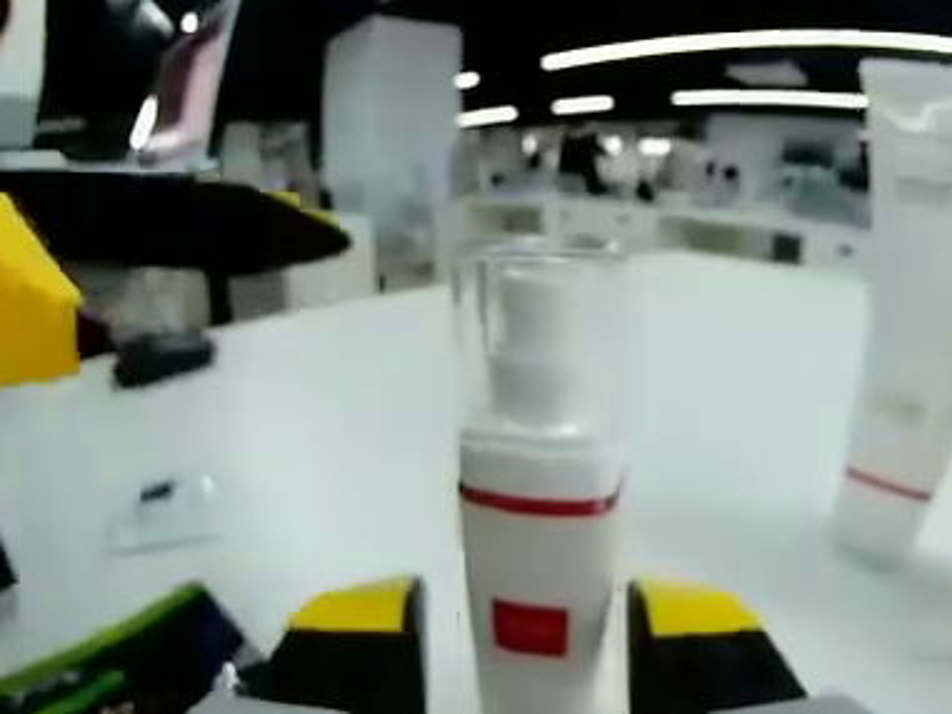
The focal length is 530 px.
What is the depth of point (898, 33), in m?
3.067
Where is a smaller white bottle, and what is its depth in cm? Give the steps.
Location: (515, 552)
Opposite edges: (461, 483), (623, 483)
Apparent span = 623 - 461 = 162 px
Physical span ≈ 2.6 cm
Depth = focal length · physical span / apparent span = 530 · 2.6 / 162 = 8.5 cm
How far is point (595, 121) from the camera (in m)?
4.813
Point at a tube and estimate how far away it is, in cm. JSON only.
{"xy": [935, 116], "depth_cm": 12.5}
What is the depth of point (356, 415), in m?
0.311
